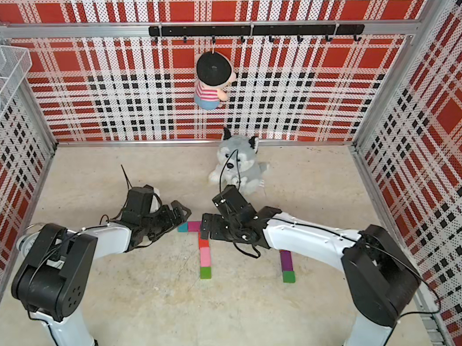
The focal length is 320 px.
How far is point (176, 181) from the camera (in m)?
1.141
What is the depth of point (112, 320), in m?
0.838
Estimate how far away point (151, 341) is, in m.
0.806
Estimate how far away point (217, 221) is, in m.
0.830
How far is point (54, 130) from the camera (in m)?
1.231
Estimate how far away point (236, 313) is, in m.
0.846
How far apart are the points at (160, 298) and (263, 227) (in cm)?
40.1
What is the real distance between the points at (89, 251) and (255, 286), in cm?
53.3
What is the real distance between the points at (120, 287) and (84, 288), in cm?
37.6
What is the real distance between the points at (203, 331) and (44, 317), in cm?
42.8
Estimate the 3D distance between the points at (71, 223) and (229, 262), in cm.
51.6
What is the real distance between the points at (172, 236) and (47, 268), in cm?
51.2
